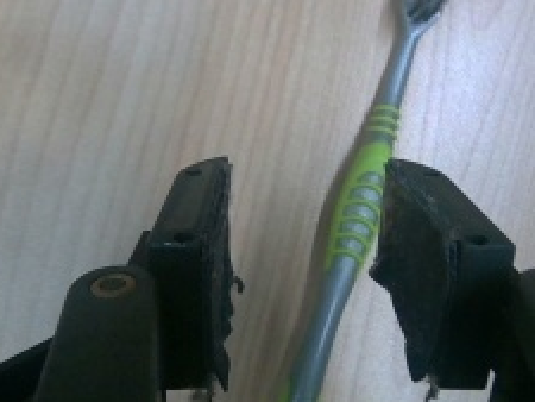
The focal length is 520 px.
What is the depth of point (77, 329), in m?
0.064
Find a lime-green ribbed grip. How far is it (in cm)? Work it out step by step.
Pixel: (357, 203)
Edges: (348, 255), (378, 105)
Size in the image = √((378 − 348)² + (255 − 105)²) = 153 px
Real size ≈ 4.4 cm
Distance = focal length × real size / size in the image = 520 × 4.4 / 153 = 15.0 cm
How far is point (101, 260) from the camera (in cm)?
15.0
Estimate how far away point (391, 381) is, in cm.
14.6
